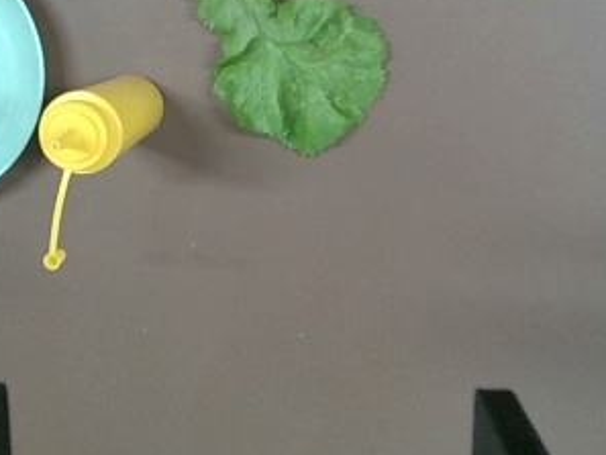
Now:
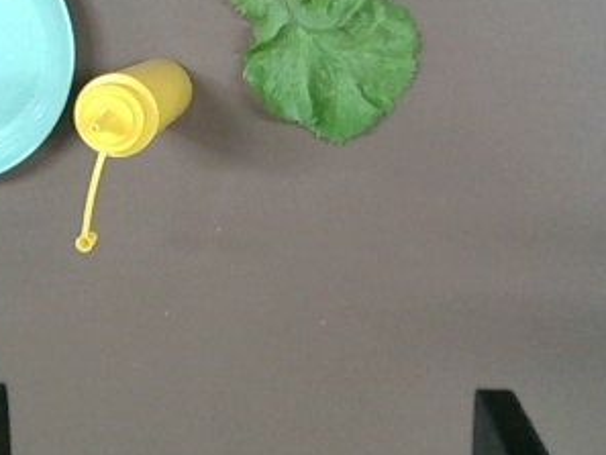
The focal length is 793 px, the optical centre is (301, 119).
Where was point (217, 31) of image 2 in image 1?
[186, 47]
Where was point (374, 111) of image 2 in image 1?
[345, 122]
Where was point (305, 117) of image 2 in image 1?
[275, 130]
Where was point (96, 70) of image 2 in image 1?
[66, 87]
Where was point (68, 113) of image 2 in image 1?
[37, 131]
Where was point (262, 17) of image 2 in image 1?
[230, 31]
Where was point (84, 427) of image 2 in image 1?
[65, 446]
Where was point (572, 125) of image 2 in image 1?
[543, 131]
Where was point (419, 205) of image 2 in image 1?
[393, 215]
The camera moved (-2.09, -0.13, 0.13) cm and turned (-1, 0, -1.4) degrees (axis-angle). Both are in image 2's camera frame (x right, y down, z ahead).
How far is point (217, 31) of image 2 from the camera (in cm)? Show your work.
Match in image 1: (186, 47)
Lens distortion: small
With the camera's turn undone = (186, 47) rotated by (1, 0, 1.4) degrees = (188, 30)
Shift in x = 188 - 217 = -29 px
Pixels from centre = 188 - 301 = -113 px
Depth = (focal length * move right - pixels from centre * move ahead) / shift = (793 * (-2.09) - (-113) * 0.13) / (-29) = (-1657.37 - (-14.69)) / (-29) = -1642.68 / (-29) = 56.6 cm
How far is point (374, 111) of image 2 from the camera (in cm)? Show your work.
Match in image 1: (345, 122)
Lens distortion: small
With the camera's turn undone = (345, 122) rotated by (1, 0, 1.4) degrees = (345, 109)
Shift in x = 345 - 374 = -29 px
Pixels from centre = 345 - 301 = 44 px
Depth = (focal length * move right - pixels from centre * move ahead) / shift = (793 * (-2.09) - 44 * 0.13) / (-29) = (-1657.37 - 5.72) / (-29) = -1663.09 / (-29) = 57.3 cm
